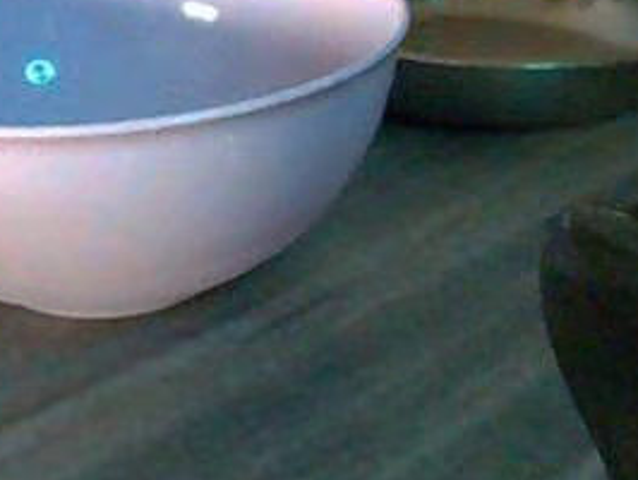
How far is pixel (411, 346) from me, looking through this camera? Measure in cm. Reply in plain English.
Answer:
From the lens, pixel (411, 346) is about 21.0 cm away.
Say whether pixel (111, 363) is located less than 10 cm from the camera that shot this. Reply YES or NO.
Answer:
NO
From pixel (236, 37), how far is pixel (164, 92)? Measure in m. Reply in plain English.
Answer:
As the crow flies, pixel (236, 37) to pixel (164, 92) is 0.026 m.
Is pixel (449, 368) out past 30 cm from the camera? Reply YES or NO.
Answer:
NO
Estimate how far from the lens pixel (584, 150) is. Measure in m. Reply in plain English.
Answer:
The range from the camera to pixel (584, 150) is 0.296 m.
